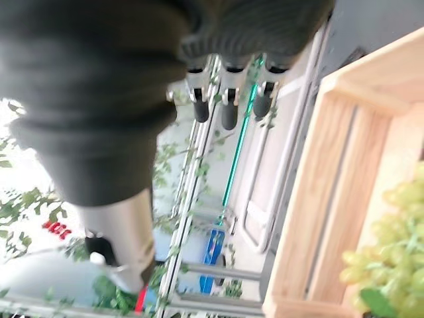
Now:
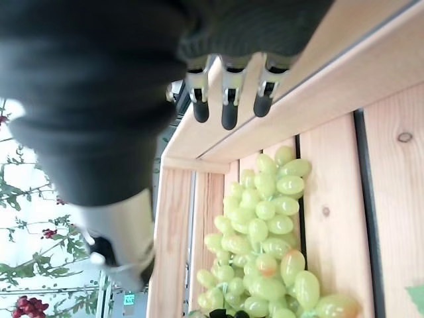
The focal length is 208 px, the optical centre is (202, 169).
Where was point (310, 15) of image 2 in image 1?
on the gripper
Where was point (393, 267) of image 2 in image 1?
out of view
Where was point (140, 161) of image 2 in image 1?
on the gripper
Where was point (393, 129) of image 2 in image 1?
out of view
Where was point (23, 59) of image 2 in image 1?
on the gripper
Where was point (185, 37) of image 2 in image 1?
on the gripper
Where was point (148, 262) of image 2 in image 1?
on the gripper
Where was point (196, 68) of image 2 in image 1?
on the gripper
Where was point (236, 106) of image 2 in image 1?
on the gripper
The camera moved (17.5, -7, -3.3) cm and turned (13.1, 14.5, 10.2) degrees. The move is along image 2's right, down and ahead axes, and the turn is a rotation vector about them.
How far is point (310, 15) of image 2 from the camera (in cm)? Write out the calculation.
Match in image 1: it moves with the camera, so can't triangulate
Estimated depth ≈ 6.5 cm
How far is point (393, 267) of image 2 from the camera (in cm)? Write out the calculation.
Match in image 1: out of view, so can't triangulate
Estimated depth ≈ 14.6 cm
